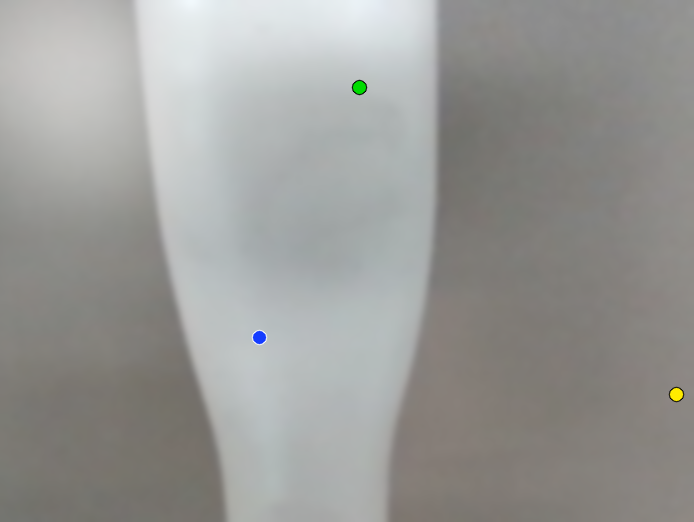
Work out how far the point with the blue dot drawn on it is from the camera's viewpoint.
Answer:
about 141 mm
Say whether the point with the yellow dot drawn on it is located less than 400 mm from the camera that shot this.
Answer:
yes
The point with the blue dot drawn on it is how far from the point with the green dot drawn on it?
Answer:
about 36 mm
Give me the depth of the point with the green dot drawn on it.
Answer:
about 133 mm
